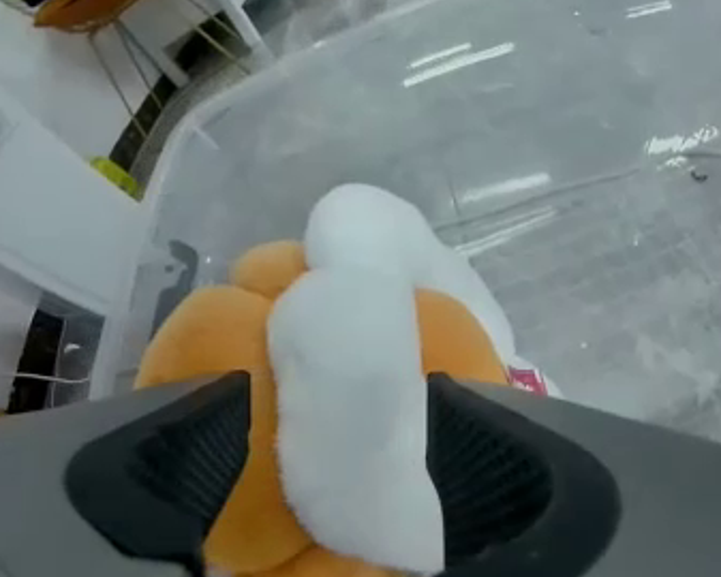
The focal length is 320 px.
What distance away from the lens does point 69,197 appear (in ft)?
1.823

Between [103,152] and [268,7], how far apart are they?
50.96 inches

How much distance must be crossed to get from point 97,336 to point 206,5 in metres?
1.330

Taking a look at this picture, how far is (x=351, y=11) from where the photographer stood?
940 mm

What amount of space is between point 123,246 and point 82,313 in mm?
198

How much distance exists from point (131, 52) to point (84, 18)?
0.631m

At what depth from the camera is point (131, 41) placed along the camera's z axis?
38.89 inches

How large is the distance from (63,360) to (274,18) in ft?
5.571

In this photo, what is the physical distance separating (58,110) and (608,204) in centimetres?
148.5

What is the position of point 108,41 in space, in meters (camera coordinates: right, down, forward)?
(-1.063, -0.979, 0.871)

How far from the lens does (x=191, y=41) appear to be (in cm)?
130.3

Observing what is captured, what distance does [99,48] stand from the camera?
0.838 meters

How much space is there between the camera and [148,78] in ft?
3.640

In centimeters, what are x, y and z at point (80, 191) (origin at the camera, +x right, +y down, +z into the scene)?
(-65.5, -19.7, 58.1)

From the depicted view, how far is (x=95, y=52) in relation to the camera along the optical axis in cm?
81.4

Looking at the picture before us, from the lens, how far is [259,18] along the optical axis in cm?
132.1

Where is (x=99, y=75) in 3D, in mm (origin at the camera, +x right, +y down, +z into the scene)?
(-1030, -785, 863)

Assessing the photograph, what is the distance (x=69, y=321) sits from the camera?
0.760 m
